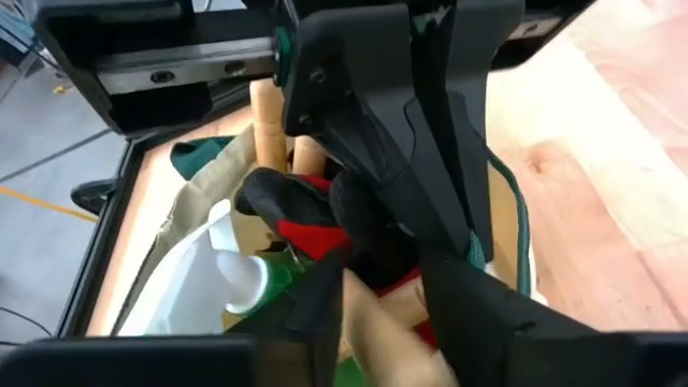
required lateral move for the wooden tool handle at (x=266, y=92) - Left.
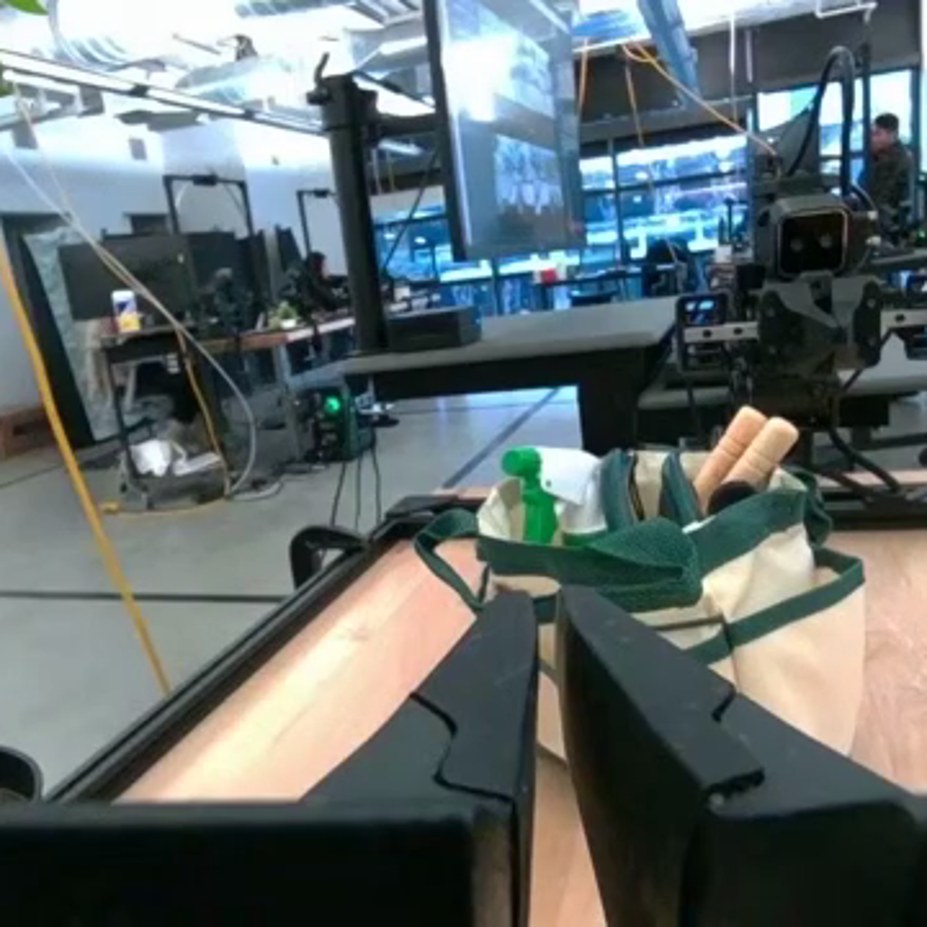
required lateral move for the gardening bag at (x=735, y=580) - Right.
